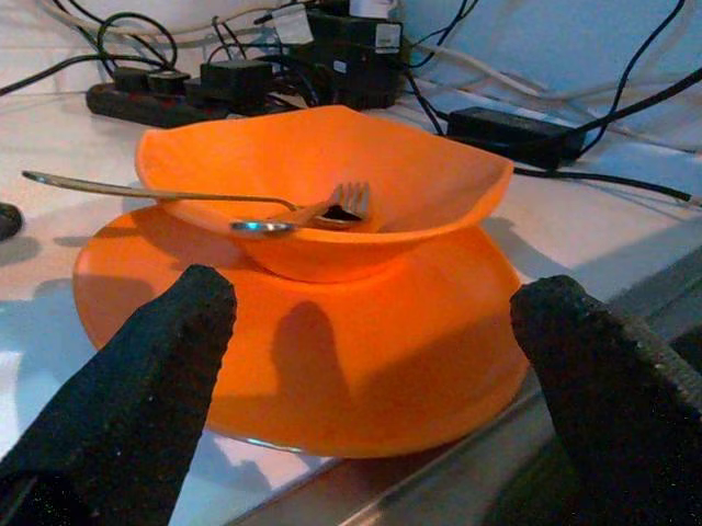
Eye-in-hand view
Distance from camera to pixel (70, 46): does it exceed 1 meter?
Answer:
No
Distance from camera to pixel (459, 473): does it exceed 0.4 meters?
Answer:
No
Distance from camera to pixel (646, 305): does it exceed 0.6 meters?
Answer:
No
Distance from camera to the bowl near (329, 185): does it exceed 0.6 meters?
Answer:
No
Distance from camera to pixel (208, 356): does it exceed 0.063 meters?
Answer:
Yes
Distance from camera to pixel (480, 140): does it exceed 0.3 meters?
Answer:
Yes
